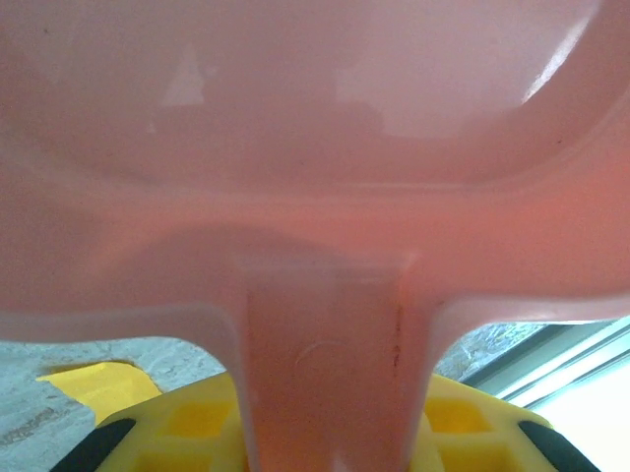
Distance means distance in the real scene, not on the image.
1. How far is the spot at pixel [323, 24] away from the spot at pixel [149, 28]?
I'd say 3.1 cm.
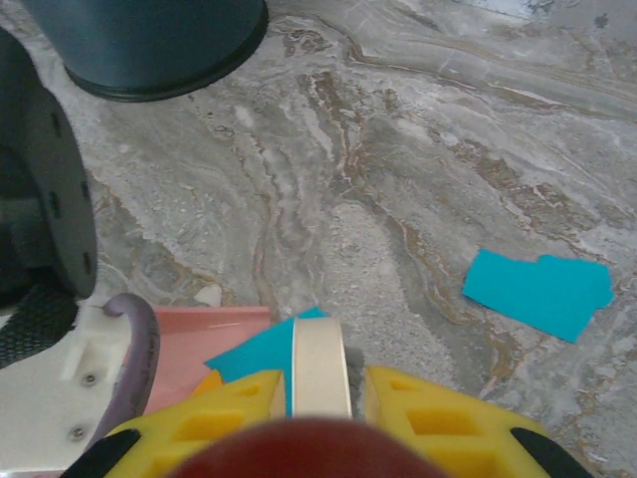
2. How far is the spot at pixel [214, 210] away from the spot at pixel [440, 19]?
I'd say 31.9 cm.
